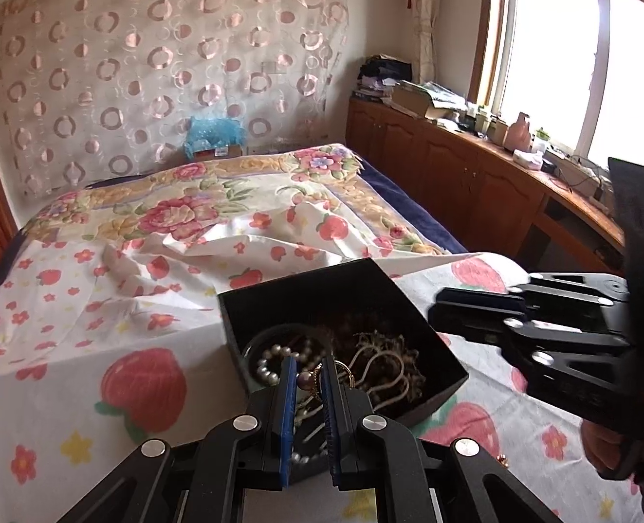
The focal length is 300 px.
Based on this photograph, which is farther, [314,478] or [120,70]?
[120,70]

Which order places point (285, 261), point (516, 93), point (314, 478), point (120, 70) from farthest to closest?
point (516, 93), point (120, 70), point (285, 261), point (314, 478)

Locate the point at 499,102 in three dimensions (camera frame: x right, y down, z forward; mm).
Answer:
(1140, -1050, 1485)

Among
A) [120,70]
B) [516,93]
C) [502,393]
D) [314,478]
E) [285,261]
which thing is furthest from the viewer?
[516,93]

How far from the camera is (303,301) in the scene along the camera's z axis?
231 millimetres

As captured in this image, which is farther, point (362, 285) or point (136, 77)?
point (136, 77)

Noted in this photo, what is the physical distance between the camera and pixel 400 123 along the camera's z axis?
5.379 ft

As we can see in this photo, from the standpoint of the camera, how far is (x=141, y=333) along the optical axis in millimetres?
395

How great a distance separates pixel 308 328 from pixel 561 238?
123.6 centimetres

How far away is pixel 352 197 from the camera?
3.548ft

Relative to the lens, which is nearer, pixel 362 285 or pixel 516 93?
pixel 362 285

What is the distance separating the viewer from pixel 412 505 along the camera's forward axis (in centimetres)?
4.5

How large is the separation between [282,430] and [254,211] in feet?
2.946

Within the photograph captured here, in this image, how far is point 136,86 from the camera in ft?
4.189

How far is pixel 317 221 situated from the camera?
0.740 m

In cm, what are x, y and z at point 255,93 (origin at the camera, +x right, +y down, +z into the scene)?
(-41.1, -109.1, 167.7)

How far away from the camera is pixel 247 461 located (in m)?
0.063

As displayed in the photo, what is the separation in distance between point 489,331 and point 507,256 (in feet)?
4.432

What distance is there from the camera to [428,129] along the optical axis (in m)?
1.464

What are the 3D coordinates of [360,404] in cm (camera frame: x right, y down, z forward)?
(1.2, 4.4, 8.5)

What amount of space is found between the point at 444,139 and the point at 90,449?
1.688 m

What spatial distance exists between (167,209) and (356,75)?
1.705 metres

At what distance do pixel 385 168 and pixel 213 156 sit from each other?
107.2 centimetres
